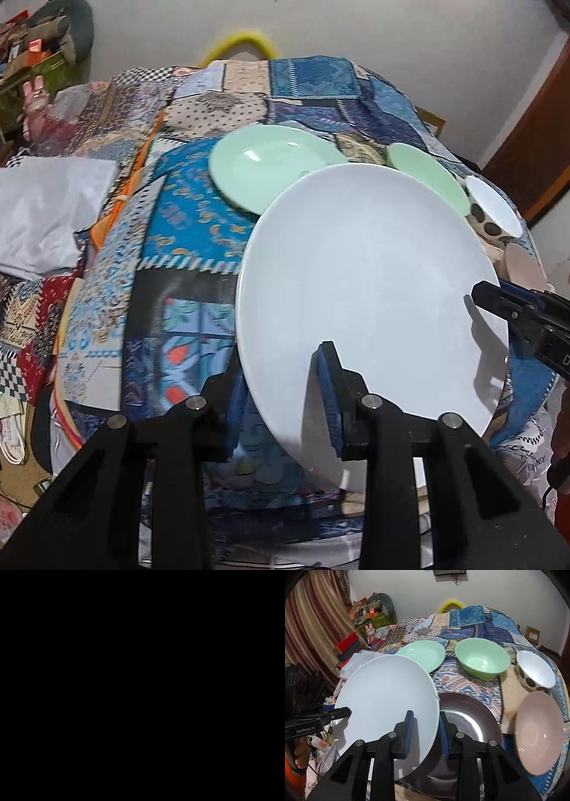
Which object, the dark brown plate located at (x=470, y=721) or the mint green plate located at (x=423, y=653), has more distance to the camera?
The mint green plate is more distant.
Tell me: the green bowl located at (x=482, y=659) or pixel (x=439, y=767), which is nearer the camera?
Looks like pixel (x=439, y=767).
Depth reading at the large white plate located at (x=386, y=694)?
It's about 0.164 meters away.
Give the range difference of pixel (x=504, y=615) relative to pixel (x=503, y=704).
0.299 meters.
